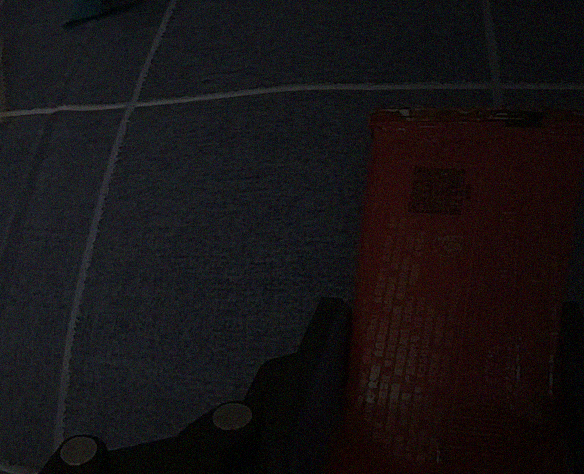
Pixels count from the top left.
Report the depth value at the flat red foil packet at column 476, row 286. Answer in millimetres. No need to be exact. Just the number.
108
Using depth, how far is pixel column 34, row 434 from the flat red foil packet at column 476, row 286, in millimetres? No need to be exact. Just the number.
131
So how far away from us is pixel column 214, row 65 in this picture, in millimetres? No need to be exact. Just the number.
179
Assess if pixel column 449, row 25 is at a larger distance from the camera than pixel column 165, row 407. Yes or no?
Yes.
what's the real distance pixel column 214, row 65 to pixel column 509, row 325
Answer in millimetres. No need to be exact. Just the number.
131
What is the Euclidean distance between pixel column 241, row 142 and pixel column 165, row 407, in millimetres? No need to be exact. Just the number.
80
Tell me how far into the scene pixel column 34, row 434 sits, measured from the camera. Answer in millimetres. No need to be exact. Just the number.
138
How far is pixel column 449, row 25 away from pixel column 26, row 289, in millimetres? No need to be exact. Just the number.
166
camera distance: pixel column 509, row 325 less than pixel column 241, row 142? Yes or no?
Yes.
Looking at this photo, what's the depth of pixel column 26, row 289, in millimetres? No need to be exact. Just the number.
159
